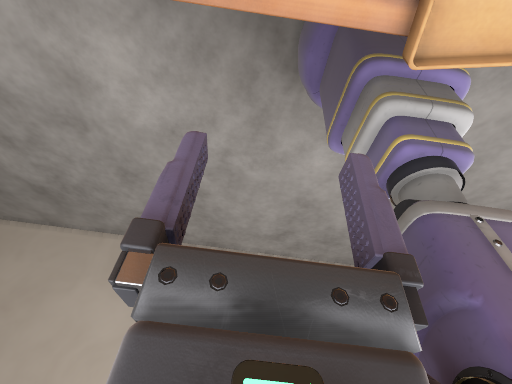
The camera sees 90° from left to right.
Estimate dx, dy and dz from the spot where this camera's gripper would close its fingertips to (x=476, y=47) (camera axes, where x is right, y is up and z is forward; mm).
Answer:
(199, 118, 112)

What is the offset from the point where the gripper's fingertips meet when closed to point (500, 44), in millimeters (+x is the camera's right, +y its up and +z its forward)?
(218, 119, 109)

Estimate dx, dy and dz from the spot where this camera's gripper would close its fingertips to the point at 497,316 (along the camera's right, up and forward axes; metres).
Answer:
(0.213, -0.134, 0.107)

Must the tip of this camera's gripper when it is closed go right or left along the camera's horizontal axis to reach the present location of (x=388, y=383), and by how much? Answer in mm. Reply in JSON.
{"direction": "right", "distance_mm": 18}

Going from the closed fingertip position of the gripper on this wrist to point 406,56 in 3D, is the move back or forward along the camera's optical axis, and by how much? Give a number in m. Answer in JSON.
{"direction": "forward", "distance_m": 0.112}

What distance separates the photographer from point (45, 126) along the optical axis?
54.61 inches

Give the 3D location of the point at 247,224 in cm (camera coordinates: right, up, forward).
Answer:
(-6.5, -24.7, 193.6)

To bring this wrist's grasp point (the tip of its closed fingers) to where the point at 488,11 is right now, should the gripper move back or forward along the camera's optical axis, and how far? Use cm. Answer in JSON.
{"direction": "forward", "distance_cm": 9.2}

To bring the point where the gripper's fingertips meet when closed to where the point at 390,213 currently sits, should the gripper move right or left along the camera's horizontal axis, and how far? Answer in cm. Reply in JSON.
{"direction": "right", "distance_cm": 4.2}

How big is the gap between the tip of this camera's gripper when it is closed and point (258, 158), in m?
1.313

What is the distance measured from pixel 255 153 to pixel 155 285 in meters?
1.363

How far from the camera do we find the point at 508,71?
0.988 meters

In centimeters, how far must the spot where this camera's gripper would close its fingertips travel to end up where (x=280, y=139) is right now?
122.4

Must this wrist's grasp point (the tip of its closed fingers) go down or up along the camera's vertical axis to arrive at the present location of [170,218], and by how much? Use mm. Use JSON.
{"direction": "down", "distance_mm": 28}

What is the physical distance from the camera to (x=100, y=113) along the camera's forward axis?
4.244ft

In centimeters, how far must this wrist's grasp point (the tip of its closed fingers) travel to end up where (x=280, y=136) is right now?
121.3

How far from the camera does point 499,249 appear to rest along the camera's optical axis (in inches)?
11.43

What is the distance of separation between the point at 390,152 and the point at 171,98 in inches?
40.82

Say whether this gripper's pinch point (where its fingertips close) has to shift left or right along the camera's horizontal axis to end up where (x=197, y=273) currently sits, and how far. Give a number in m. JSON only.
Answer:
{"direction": "left", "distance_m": 0.025}

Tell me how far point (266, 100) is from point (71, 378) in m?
1.998
